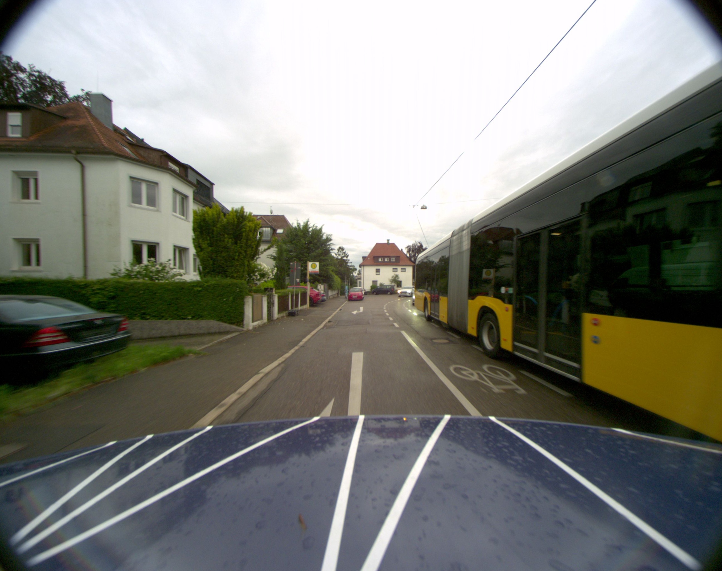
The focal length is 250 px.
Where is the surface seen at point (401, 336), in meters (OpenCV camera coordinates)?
(1.29, 1.60, 8.40)

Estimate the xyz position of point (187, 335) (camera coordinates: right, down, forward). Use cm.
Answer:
(-614, 164, 888)

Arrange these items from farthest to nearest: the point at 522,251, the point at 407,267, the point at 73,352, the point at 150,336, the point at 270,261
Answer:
the point at 407,267, the point at 270,261, the point at 150,336, the point at 522,251, the point at 73,352

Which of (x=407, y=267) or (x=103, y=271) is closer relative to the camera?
(x=103, y=271)

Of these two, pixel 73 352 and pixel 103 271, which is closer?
pixel 73 352

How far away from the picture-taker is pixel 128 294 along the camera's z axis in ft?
29.1

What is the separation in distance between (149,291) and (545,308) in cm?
1157

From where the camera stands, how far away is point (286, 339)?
8541mm

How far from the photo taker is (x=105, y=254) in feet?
38.5

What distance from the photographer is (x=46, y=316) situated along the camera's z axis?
4.29 metres

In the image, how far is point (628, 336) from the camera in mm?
2467

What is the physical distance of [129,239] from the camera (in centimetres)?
1202

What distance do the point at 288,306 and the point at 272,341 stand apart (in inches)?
247

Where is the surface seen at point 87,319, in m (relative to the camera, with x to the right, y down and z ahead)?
(-5.23, 0.59, 4.82)

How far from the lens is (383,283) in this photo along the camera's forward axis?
5977 cm

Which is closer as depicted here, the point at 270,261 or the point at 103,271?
the point at 103,271

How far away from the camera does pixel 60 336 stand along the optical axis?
3855 millimetres

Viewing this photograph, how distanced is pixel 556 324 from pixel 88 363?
6.81 m

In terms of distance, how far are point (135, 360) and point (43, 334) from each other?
1.64 m

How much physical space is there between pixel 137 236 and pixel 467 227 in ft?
48.4

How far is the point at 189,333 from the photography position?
888 centimetres

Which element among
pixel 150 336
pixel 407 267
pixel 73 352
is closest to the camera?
pixel 73 352

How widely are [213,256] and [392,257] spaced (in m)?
52.5
